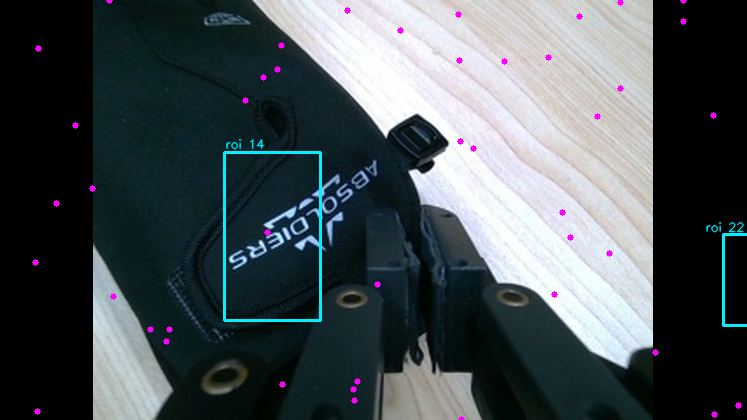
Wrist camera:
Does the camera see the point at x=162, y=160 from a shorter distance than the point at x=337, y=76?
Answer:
Yep.
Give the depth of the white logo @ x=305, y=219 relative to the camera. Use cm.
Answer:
Approximately 10.2 cm.
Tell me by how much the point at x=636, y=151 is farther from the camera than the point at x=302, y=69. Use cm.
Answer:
Approximately 5.7 cm.
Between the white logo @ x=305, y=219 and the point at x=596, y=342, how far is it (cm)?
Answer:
Approximately 12.9 cm.
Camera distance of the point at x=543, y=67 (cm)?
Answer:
Approximately 19.7 cm.
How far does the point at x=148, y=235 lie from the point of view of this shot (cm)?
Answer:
Approximately 10.7 cm.
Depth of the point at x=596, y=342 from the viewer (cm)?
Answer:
Approximately 15.1 cm.
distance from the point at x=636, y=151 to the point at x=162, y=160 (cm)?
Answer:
Approximately 20.5 cm.
